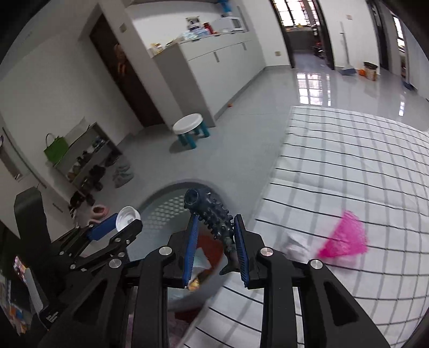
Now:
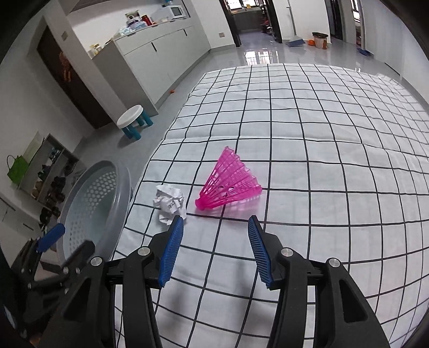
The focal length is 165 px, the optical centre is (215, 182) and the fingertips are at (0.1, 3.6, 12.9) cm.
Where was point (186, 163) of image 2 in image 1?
[303, 211]
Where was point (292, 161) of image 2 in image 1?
[380, 224]
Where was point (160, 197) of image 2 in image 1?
[292, 246]
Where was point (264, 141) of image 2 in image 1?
[363, 203]
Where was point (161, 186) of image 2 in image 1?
[294, 236]
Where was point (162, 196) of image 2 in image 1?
[294, 244]
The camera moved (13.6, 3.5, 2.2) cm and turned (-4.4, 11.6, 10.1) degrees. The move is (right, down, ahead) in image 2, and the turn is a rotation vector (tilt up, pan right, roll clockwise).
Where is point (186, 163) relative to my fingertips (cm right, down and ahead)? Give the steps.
Same point in image 1: (303, 211)
Lens distortion: too large to triangulate
Estimated depth ≈ 23.7 cm
Right of the camera = (x − centre x) × depth ÷ focal length = (186 − 215) × 23.7 ÷ 165 = -4.2 cm
Down from the camera = (y − centre y) × depth ÷ focal length = (163 − 182) × 23.7 ÷ 165 = -2.7 cm
From the fingertips = (right, down, depth) − fingertips = (-4.2, -2.7, 23.7) − (0.1, 3.6, 12.9) = (-4.3, -6.3, 10.8) cm
Is that point where the fingertips would close? no
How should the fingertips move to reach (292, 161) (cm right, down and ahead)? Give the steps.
Same point in image 1: (380, 224)
Lens distortion: too large to triangulate
Estimated depth ≈ 18.5 cm
Right of the camera ≈ 9.5 cm
Down from the camera ≈ -2.6 cm
From the fingertips = (right, down, depth) − fingertips = (9.5, -2.6, 18.5) − (0.1, 3.6, 12.9) = (9.4, -6.2, 5.6) cm
Is that point where the fingertips would close? no
